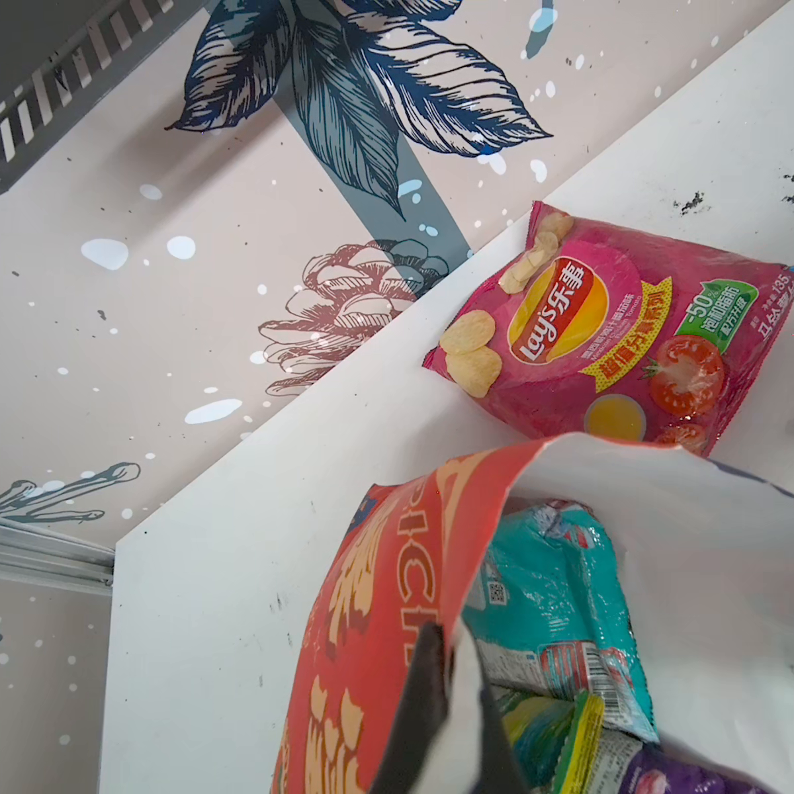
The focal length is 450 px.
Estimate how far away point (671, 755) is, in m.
0.21
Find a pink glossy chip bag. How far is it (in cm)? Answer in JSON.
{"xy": [637, 329], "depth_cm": 32.5}
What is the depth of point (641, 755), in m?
0.21
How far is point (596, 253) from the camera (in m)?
0.38
